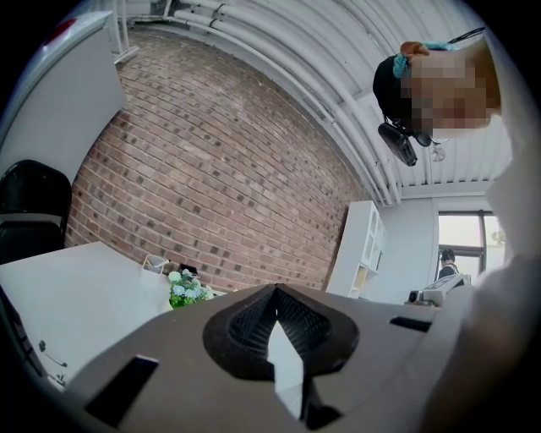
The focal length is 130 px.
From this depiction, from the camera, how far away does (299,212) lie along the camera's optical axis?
2.257ft

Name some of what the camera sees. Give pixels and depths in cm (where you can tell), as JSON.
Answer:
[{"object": "white table", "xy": [77, 293]}, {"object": "brick wall", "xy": [219, 168], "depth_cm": 45.9}, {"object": "black chair", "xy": [30, 202]}]

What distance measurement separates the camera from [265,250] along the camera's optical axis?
1.906ft

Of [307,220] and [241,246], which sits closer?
[241,246]

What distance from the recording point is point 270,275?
0.60 metres

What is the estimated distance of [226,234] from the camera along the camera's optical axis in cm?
48.6

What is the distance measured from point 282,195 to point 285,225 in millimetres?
149

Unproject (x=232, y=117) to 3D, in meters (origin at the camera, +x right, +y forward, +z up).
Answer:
(-0.168, 0.468, 0.445)

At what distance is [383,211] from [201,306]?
6.108 ft

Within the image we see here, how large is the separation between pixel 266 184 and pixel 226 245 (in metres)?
0.32

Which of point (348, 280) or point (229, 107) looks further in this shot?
point (348, 280)

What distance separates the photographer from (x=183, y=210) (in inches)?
15.80

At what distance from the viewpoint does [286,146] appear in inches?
24.61

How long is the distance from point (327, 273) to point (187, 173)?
1046mm

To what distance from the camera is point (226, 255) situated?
48.9cm

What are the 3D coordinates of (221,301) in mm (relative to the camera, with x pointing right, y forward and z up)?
(-32, 71, -53)

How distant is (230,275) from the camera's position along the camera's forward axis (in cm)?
49.8

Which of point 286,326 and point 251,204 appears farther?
point 251,204
